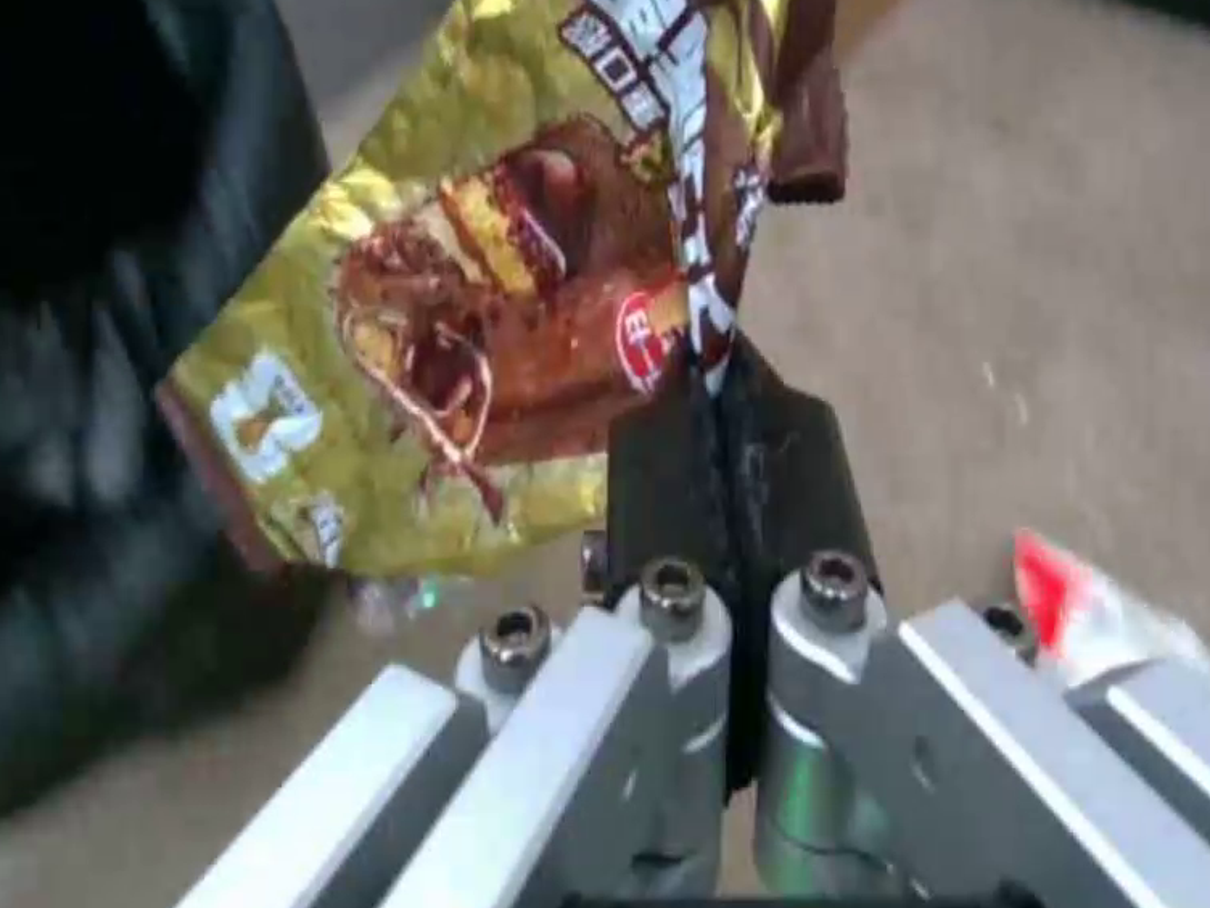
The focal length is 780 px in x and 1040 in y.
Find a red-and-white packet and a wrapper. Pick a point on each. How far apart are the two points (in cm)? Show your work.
Red-and-white packet: pixel (1093, 627), depth ≈ 42.1 cm
Wrapper: pixel (594, 15), depth ≈ 13.9 cm
Offset in the image plane ≈ 29.7 cm
Depth offset = 42.1 - 13.9 = 28.2 cm
Total distance = sqrt(offset in the image plane^2 + depth offset^2) = sqrt(29.7^2 + 28.2^2) = 41.0 cm
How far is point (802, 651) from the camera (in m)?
0.09
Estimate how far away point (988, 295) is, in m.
0.63
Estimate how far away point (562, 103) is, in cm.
14.7
